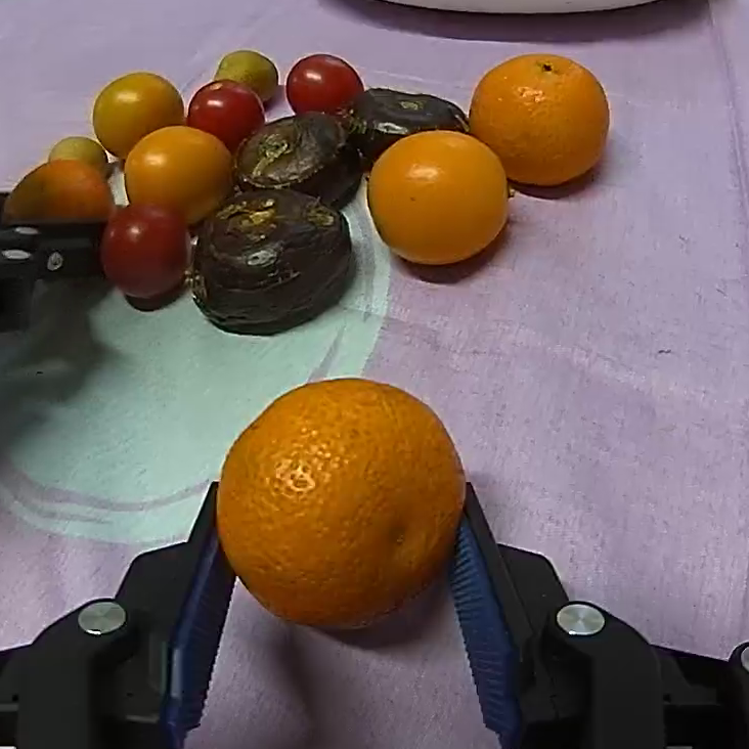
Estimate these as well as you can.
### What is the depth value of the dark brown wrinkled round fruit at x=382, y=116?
I'd say 0.194m.

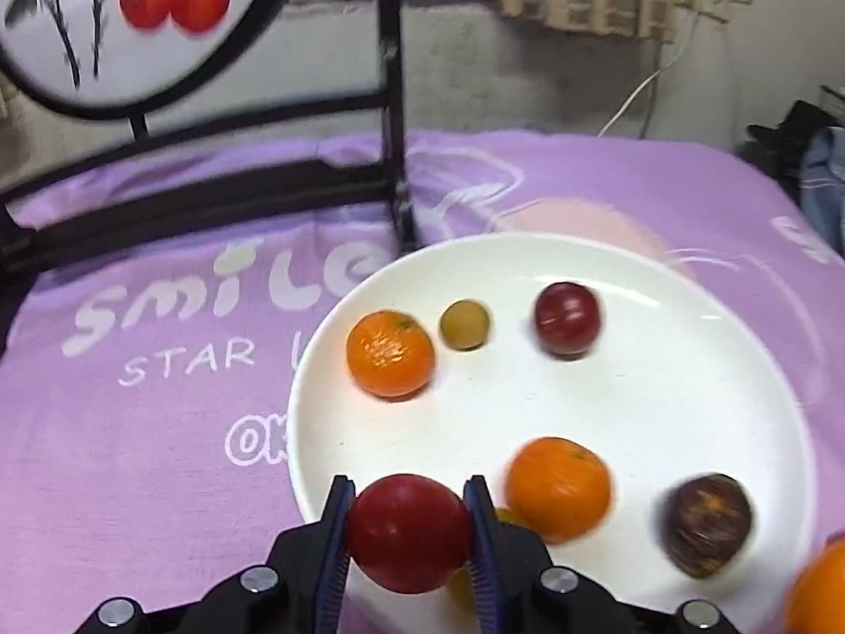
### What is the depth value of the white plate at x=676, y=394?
I'd say 0.231m.

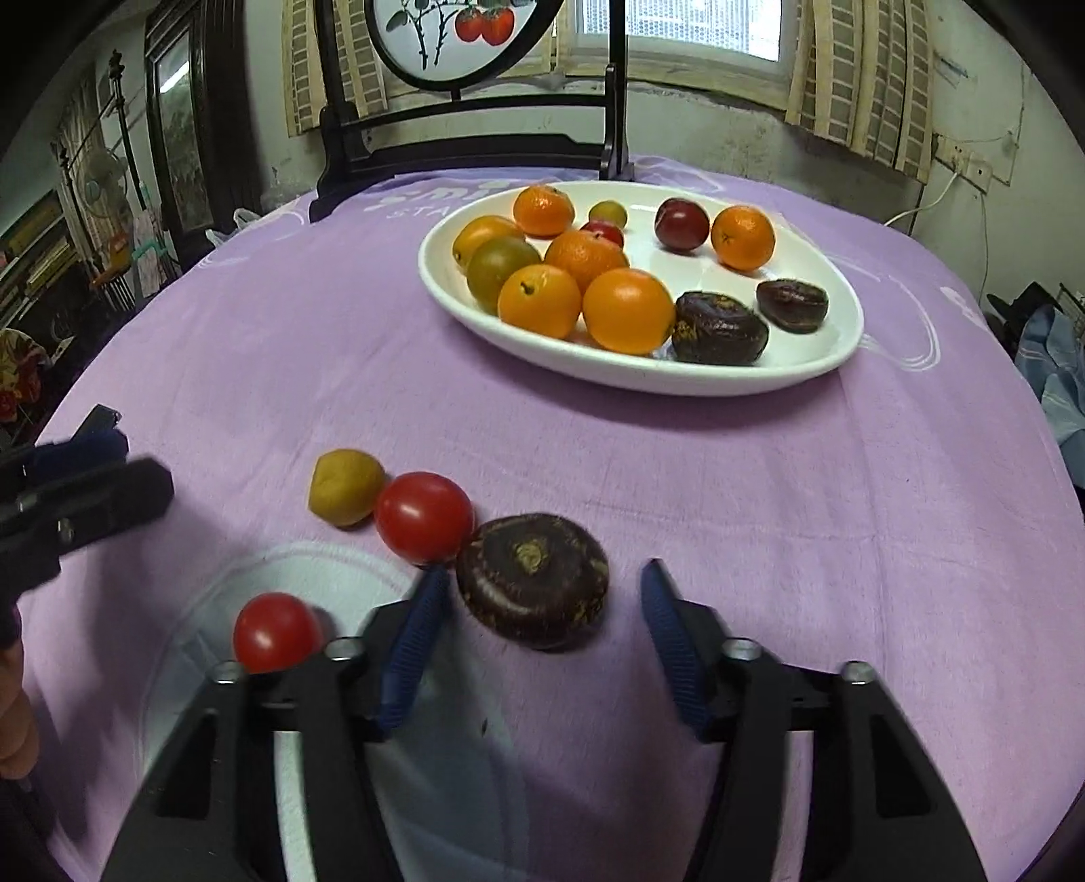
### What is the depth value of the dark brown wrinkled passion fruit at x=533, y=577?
I'd say 0.107m.

